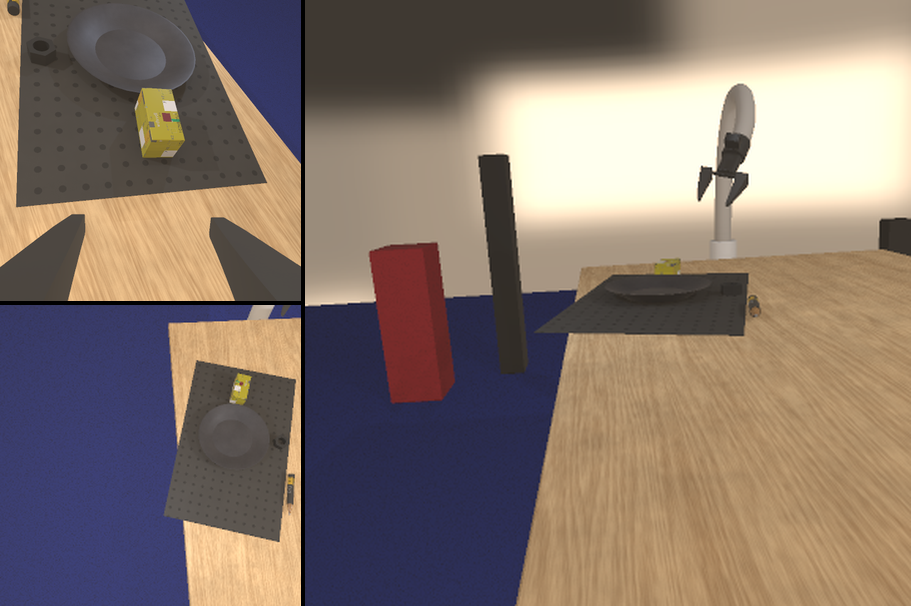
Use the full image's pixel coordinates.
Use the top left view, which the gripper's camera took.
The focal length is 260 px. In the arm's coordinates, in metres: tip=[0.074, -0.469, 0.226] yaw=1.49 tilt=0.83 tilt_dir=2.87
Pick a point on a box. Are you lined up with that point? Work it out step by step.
Box: pixel (158, 123)
Spot straight below the gripper: (104, 265)
Offset right in the image ≈ 0.051 m
Offset up in the image ≈ 0.168 m
Image right, in the arm's axes = (cos(yaw), sin(yaw)) = (cos(1.49), sin(1.49)) = (0.081, 0.997)
Image up, in the arm's axes = (-sin(yaw), cos(yaw)) = (-0.997, 0.081)
Move = offset right × image right + offset up × image up = 0.051 × (0.081, 0.997) + 0.168 × (-0.997, 0.081) = (-0.163, 0.064) m
Goal = tip + move = (0.074, -0.469) + (-0.163, 0.064) = (-0.089, -0.405) m
Distance to move = √((-0.163)² + 0.064²) = 0.175 m
Lined up (within 0.02 m)? 0.175 ≥ 0.02, so no
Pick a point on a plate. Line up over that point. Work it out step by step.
Plate: pixel (130, 47)
Spot straight below the gripper: (104, 265)
Offset right in the image ≈ 0.020 m
Offset up in the image ≈ 0.362 m
Image right, in the arm's axes = (cos(yaw), sin(yaw)) = (cos(1.49), sin(1.49)) = (0.081, 0.997)
Image up, in the arm's axes = (-sin(yaw), cos(yaw)) = (-0.997, 0.081)
Move = offset right × image right + offset up × image up = 0.020 × (0.081, 0.997) + 0.362 × (-0.997, 0.081) = (-0.359, 0.049) m
Goal = tip + move = (0.074, -0.469) + (-0.359, 0.049) = (-0.285, -0.420) m
Distance to move = √((-0.359)² + 0.049²) = 0.362 m
Lined up to begin with (within 0.02 m)? 0.362 ≥ 0.02, so no
